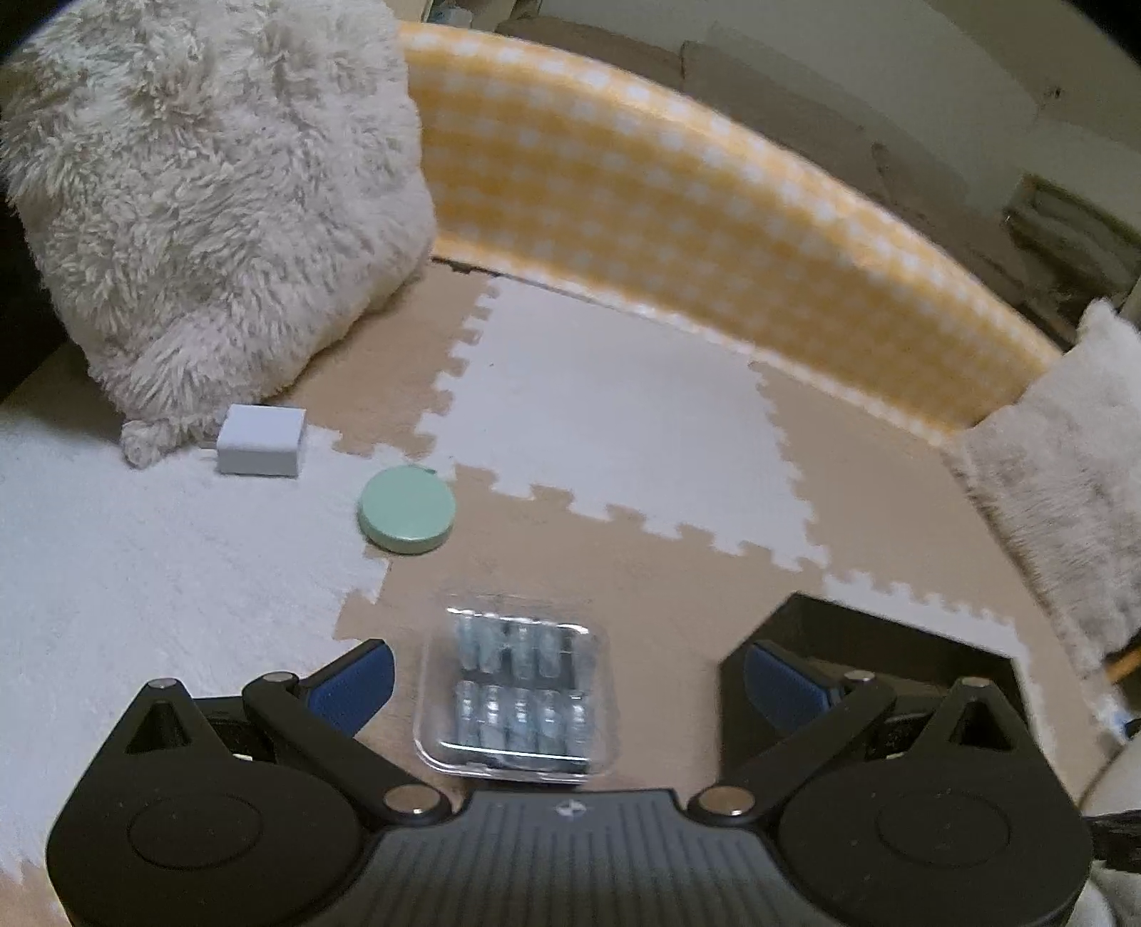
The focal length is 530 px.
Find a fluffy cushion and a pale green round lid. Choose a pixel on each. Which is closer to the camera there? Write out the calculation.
Fluffy cushion: pixel (215, 182), depth ≈ 18.0 cm
Pale green round lid: pixel (406, 513), depth ≈ 25.7 cm
Depths: 18.0 < 25.7
Answer: fluffy cushion
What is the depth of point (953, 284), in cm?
42.0
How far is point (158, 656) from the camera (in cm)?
17.5
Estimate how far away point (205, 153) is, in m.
0.167
